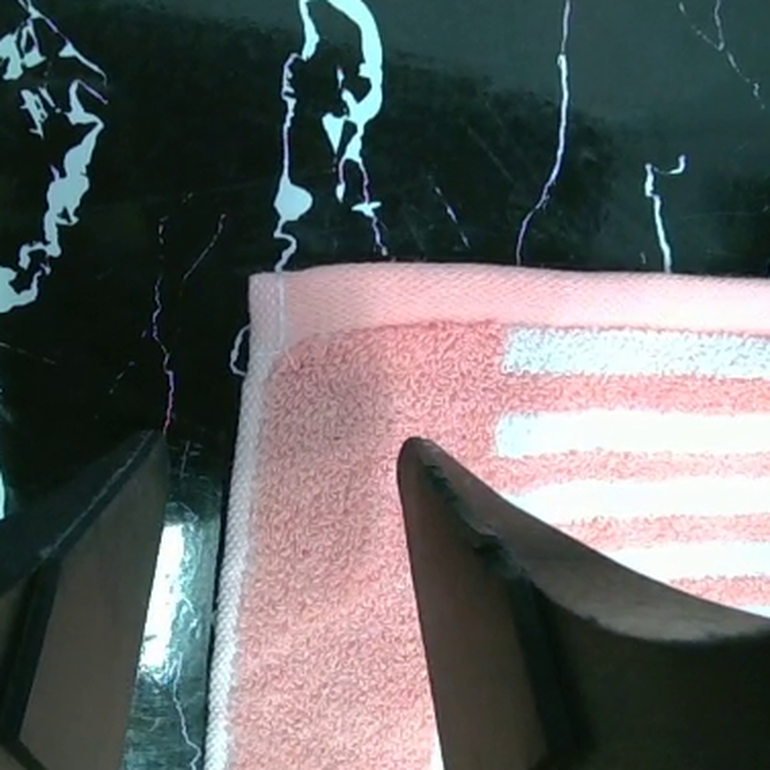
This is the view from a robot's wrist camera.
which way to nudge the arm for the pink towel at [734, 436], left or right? right
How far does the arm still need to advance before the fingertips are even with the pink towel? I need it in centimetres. 2.6
